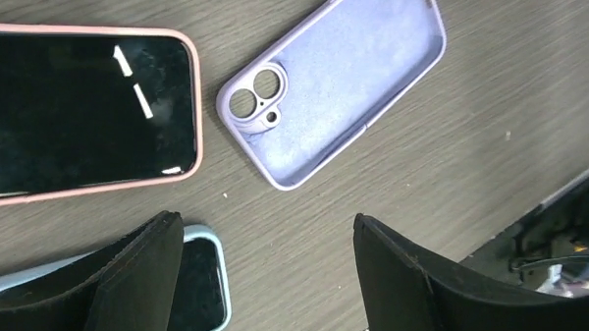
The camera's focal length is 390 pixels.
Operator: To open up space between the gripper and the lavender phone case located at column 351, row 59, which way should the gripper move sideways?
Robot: Left.
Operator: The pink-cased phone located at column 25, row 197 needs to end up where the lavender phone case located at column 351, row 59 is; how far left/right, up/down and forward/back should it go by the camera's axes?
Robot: 0.160 m to the right, 0.081 m up, 0.064 m forward.
